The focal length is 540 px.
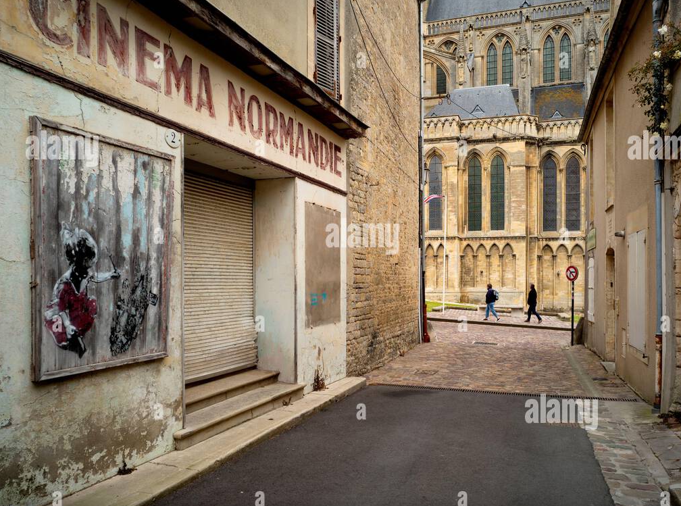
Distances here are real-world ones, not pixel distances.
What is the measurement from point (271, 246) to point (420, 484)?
4.32 meters

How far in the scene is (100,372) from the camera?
4.53 meters

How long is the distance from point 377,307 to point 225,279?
15.2 ft

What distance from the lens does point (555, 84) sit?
143ft

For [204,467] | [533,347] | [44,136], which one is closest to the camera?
[44,136]

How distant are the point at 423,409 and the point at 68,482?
4.70 m

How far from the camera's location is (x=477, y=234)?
127ft

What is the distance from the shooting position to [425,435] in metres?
6.21

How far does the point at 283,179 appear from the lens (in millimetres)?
7953

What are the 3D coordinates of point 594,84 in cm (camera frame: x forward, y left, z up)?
(1193, -566, 375)

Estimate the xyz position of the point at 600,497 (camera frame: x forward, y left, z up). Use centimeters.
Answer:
(431, -214, -201)

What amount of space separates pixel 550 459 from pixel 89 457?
424 centimetres

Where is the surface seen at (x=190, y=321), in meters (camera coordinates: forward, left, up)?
(6.68, 1.82, -0.84)

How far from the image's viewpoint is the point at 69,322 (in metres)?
4.27

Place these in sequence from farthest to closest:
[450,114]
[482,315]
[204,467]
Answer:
[450,114], [482,315], [204,467]

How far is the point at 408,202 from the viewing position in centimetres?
1422

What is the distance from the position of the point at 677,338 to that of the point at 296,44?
22.0 ft

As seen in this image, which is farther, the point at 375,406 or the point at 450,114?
the point at 450,114

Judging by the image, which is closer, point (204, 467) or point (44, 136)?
point (44, 136)

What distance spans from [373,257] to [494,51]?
4015 cm

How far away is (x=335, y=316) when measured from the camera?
9.16 m

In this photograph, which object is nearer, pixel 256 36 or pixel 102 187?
pixel 102 187

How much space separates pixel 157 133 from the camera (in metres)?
5.22
